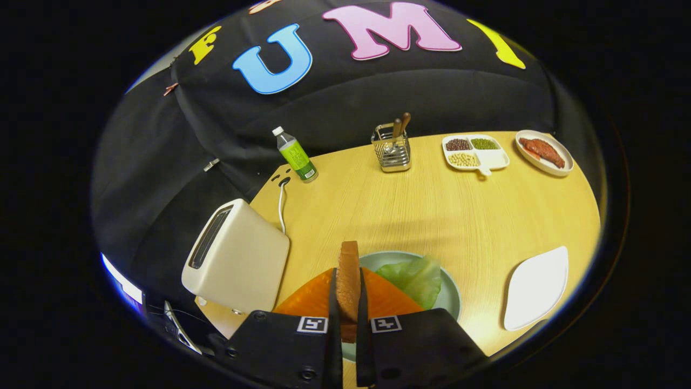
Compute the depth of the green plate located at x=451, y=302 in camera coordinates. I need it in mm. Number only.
157
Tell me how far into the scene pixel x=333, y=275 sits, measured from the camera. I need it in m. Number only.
0.125
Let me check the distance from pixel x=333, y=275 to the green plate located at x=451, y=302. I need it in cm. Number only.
16.0
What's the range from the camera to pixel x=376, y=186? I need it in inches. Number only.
15.8
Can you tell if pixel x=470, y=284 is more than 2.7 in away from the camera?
Yes
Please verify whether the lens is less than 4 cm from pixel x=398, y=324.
No
